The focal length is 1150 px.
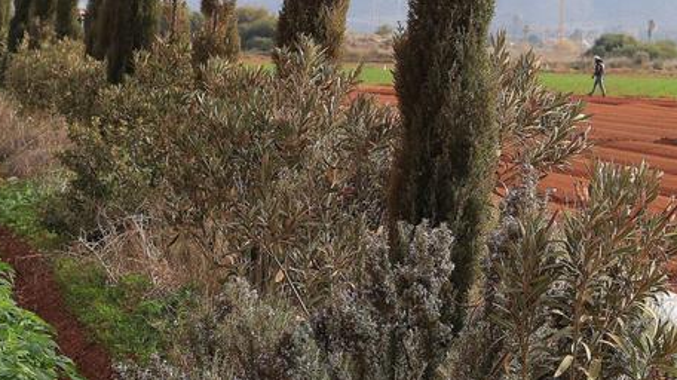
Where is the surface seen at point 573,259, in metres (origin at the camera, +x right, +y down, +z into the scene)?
(0.84, 0.25, 4.10)

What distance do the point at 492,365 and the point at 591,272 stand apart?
3.09 ft

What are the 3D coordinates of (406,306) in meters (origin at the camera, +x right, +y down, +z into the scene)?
(0.28, 0.49, 4.83)

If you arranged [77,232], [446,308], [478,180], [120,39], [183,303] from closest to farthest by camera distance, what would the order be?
[446,308], [478,180], [183,303], [77,232], [120,39]

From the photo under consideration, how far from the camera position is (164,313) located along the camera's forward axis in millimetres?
7869

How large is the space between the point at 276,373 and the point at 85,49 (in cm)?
1813

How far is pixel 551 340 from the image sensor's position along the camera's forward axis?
14.5 ft

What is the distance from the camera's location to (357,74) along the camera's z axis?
9.45m

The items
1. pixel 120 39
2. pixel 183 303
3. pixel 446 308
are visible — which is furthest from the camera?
pixel 120 39

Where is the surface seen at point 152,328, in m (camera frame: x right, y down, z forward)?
(-1.23, 0.91, 7.71)

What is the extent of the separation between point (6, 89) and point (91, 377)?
17.7 metres

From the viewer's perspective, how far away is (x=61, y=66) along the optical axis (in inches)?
717

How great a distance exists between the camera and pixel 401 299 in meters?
4.87

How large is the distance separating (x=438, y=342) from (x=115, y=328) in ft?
12.3

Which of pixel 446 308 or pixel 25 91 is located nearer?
pixel 446 308

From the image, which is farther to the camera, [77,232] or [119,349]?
[77,232]

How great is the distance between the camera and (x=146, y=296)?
333 inches

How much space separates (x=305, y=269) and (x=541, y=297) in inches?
112

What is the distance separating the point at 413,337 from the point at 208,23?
10.6 metres

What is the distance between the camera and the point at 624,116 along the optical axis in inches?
1326

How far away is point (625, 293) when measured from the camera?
4077 millimetres

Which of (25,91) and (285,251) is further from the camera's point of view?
(25,91)

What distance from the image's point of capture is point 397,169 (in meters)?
6.83
